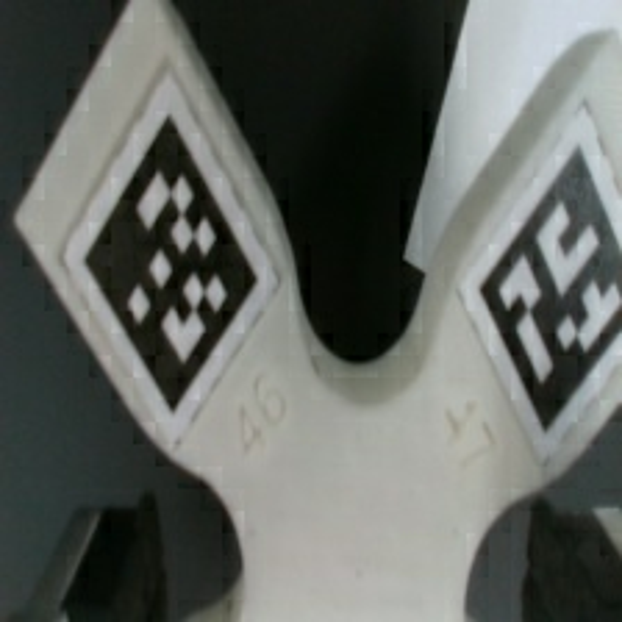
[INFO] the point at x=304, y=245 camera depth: 114 millimeters
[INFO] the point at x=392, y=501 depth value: 77 millimeters
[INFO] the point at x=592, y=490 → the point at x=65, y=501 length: 149 millimeters
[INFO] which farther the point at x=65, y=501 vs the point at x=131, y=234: The point at x=65, y=501
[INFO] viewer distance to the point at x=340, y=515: 77 millimeters
